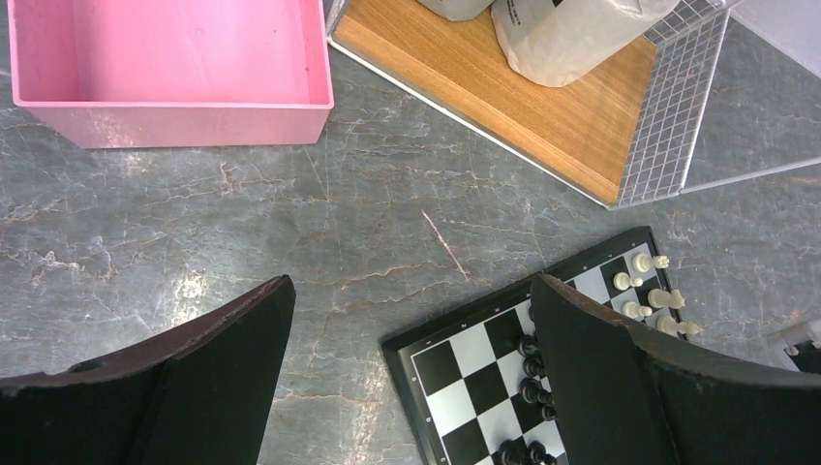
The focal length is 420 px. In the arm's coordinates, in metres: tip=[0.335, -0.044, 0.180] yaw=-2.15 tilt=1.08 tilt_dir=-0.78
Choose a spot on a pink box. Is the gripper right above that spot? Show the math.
Pink box: at (143, 73)
Where the gripper would land: (332, 293)
Error right in the image ≈ -0.131 m
Error up in the image ≈ 0.144 m
Image right, in the arm's axes = (cos(yaw), sin(yaw)) = (cos(-2.15), sin(-2.15)) = (-0.547, -0.837)
Image up, in the arm's axes = (-sin(yaw), cos(yaw)) = (0.837, -0.547)
Move = error right × image right + error up × image up = -0.131 × (-0.547, -0.837) + 0.144 × (0.837, -0.547) = (0.192, 0.031) m
Target = tip + move = (0.335, -0.044) + (0.192, 0.031) = (0.527, -0.013) m
Distance to move = √(0.192² + 0.031²) = 0.194 m
Lined up (within 0.02 m)? 0.194 ≥ 0.02, so no
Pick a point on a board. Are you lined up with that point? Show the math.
Board: at (454, 360)
Where the gripper would land: (332, 293)
Error right in the image ≈ 0.090 m
Error up in the image ≈ -0.050 m
Image right, in the arm's axes = (cos(yaw), sin(yaw)) = (cos(-2.15), sin(-2.15)) = (-0.547, -0.837)
Image up, in the arm's axes = (-sin(yaw), cos(yaw)) = (0.837, -0.547)
Move = error right × image right + error up × image up = 0.090 × (-0.547, -0.837) + (-0.050) × (0.837, -0.547) = (-0.091, -0.048) m
Target = tip + move = (0.335, -0.044) + (-0.091, -0.048) = (0.244, -0.092) m
Distance to move = √((-0.091)² + (-0.048)²) = 0.103 m
Lined up (within 0.02 m)? 0.103 ≥ 0.02, so no
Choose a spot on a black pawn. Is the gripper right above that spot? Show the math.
Black pawn: at (532, 365)
Where the gripper would land: (332, 293)
Error right in the image ≈ 0.155 m
Error up in the image ≈ -0.056 m
Image right, in the arm's axes = (cos(yaw), sin(yaw)) = (cos(-2.15), sin(-2.15)) = (-0.547, -0.837)
Image up, in the arm's axes = (-sin(yaw), cos(yaw)) = (0.837, -0.547)
Move = error right × image right + error up × image up = 0.155 × (-0.547, -0.837) + (-0.056) × (0.837, -0.547) = (-0.132, -0.099) m
Target = tip + move = (0.335, -0.044) + (-0.132, -0.099) = (0.203, -0.143) m
Distance to move = √((-0.132)² + (-0.099)²) = 0.165 m
Lined up (within 0.02 m)? 0.165 ≥ 0.02, so no
